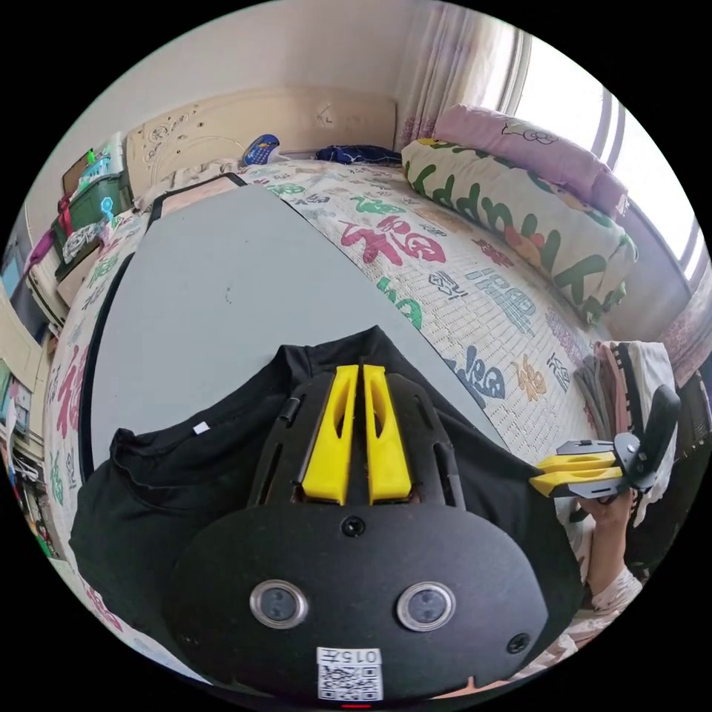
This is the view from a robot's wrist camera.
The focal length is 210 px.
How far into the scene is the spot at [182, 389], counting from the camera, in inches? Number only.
8.1
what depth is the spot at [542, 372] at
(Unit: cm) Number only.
30.2
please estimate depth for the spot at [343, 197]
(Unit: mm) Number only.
592
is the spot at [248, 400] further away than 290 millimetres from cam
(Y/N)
N.
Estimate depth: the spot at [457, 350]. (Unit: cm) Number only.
29.4
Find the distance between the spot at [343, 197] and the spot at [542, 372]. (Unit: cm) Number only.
77.2
